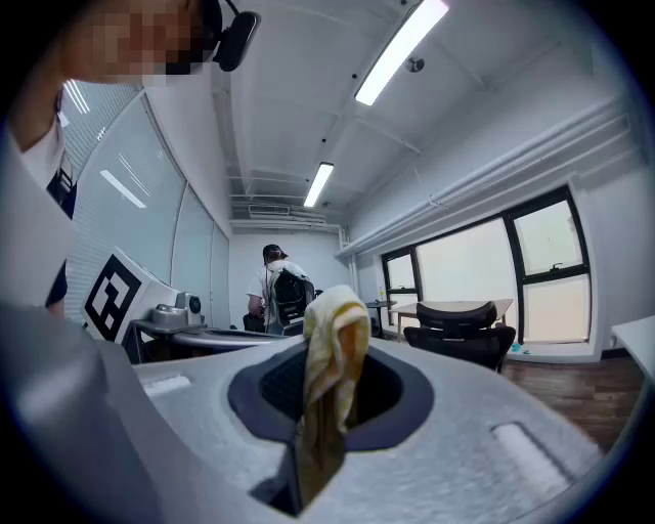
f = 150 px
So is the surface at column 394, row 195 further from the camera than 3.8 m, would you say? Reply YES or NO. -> NO
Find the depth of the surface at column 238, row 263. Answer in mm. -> 3534 mm
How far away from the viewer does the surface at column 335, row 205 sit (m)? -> 4.291 m
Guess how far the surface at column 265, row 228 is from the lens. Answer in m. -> 4.059 m
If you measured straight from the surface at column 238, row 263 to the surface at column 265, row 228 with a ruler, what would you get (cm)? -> 119.0 cm
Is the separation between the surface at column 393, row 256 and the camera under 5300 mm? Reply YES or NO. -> YES
